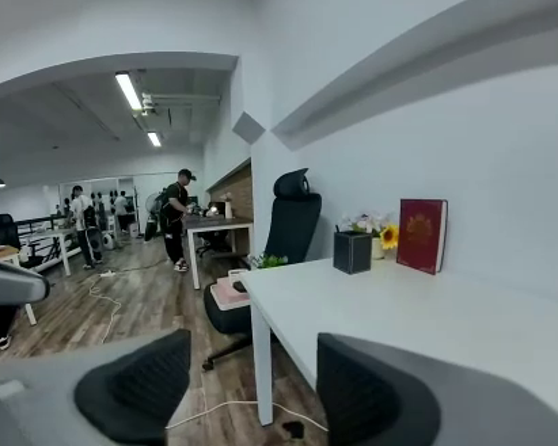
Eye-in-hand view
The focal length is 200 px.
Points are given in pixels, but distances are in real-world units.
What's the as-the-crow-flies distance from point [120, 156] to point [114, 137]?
Approximately 57 centimeters.
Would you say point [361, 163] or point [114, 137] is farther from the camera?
Point [114, 137], it's more distant.
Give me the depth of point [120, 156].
Point [120, 156] sits about 454 centimeters away.
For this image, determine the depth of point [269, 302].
About 45 centimeters.
